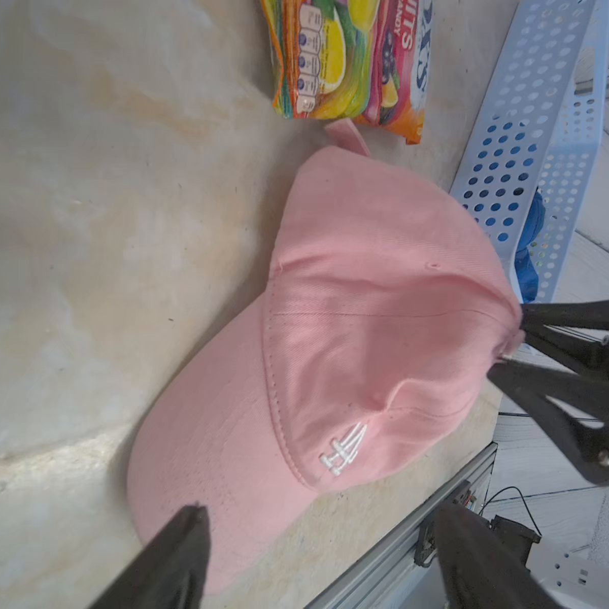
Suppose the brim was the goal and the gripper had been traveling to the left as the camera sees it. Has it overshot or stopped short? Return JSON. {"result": "stopped short"}
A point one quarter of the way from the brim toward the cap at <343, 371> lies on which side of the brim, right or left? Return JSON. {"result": "right"}
